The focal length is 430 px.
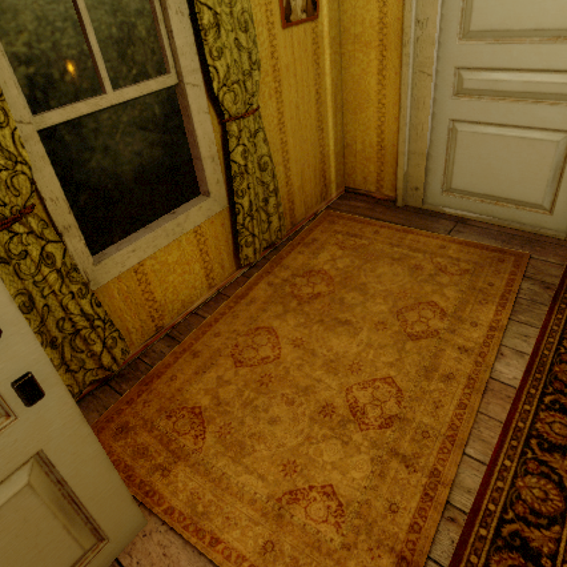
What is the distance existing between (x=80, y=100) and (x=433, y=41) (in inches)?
93.1

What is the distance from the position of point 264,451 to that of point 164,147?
1.73 meters

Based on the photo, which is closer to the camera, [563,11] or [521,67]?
[563,11]

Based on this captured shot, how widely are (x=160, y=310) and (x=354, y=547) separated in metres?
1.66

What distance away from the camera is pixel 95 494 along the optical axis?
61.9 inches

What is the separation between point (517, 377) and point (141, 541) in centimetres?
193

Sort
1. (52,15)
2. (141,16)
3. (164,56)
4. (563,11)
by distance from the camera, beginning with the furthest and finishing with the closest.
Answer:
1. (563,11)
2. (164,56)
3. (141,16)
4. (52,15)

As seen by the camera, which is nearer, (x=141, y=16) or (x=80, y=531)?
(x=80, y=531)

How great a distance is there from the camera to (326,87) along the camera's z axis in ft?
10.9

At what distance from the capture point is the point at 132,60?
6.89 feet

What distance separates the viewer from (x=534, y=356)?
2.33 meters

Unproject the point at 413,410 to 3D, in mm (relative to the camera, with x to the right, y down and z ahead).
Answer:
(639, 616, 2155)

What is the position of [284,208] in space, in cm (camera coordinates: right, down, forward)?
(1, -62, 339)

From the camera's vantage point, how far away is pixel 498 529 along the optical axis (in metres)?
1.73

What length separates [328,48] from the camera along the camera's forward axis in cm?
318

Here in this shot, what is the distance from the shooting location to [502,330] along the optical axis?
249 cm

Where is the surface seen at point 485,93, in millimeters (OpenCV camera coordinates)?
(1428, -1349, 2926)

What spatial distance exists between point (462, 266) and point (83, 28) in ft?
8.70

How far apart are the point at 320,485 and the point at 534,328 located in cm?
154

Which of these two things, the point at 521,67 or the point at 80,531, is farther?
the point at 521,67

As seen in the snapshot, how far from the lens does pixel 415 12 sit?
2.82 meters

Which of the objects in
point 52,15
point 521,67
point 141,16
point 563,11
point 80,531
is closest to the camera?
point 80,531

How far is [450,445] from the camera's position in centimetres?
200
